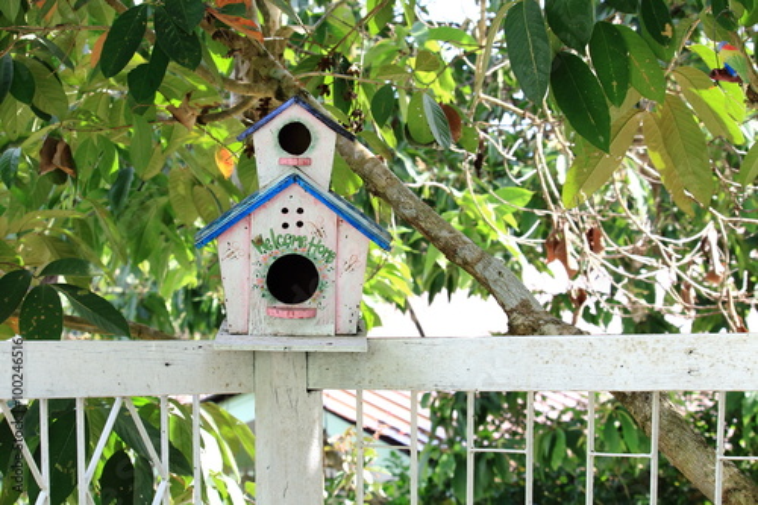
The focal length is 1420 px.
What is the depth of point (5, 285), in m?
1.959
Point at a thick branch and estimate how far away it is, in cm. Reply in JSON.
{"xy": [526, 304], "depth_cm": 204.8}
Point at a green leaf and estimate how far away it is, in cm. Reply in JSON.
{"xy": [679, 152], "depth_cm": 194.4}
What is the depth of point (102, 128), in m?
2.402
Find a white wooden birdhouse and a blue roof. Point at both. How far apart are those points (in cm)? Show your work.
White wooden birdhouse: at (293, 237), depth ≈ 186.0 cm
Blue roof: at (310, 190), depth ≈ 184.5 cm
Offset across the image ≈ 6.5 cm
Depth offset = 186.0 − 184.5 = 1.5 cm
Total distance = √(offset across the image² + depth offset²) = √(6.5² + 1.5²) = 6.7 cm
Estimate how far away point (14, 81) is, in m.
2.133
